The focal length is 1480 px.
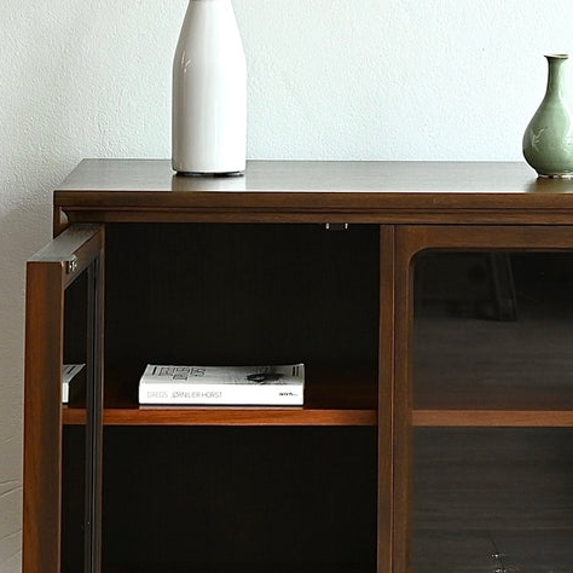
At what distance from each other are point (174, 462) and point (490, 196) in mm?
636

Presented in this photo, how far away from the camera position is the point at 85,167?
191 centimetres

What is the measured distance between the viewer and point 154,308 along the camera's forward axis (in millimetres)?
1955

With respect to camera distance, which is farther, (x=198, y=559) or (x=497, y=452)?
(x=198, y=559)

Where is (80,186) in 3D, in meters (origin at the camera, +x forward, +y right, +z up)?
(1.70, -0.23, 0.11)

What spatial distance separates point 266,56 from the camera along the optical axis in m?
2.04

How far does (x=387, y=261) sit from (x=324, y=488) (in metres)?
0.47

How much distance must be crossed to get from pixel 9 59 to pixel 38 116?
0.08m

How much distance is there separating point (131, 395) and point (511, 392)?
450 mm

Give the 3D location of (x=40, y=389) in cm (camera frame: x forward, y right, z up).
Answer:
(137, -23, -10)

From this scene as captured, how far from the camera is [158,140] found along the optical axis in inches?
80.8

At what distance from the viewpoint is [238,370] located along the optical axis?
1792 mm

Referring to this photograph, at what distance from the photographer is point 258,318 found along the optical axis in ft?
6.47

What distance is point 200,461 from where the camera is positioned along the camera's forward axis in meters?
2.01

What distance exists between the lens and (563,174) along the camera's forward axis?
1.78 metres

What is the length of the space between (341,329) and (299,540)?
306 mm

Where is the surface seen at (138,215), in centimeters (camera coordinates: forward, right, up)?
(166, -16, 8)

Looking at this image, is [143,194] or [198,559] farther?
[198,559]

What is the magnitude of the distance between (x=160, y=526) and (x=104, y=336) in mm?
302

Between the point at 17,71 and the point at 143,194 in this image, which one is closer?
the point at 143,194

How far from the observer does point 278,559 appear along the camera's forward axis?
2011mm
